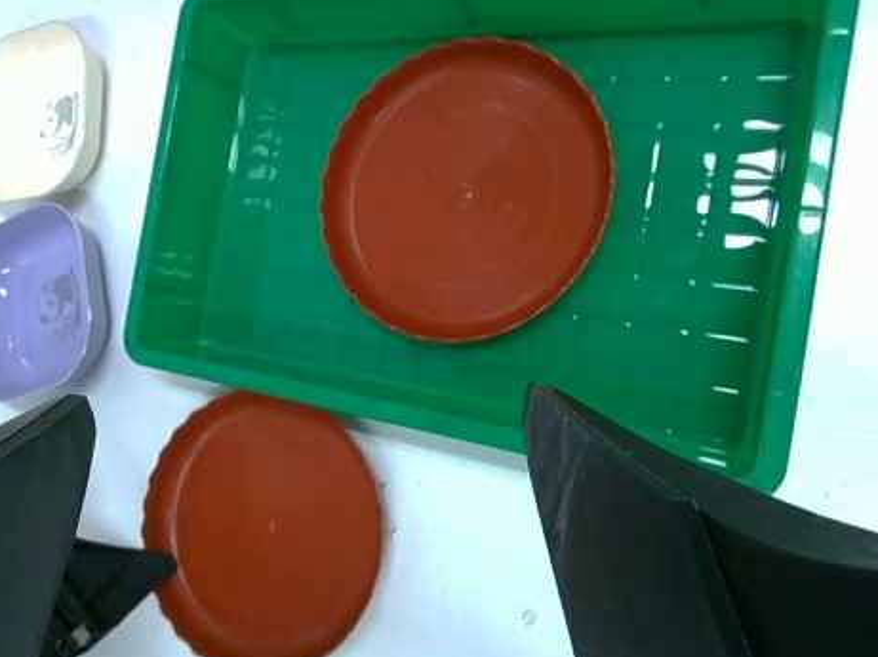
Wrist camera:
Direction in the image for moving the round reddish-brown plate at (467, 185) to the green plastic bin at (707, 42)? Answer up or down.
Up.
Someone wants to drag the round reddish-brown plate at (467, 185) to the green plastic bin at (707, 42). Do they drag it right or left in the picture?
Right.
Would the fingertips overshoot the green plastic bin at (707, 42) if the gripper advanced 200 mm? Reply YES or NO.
NO.
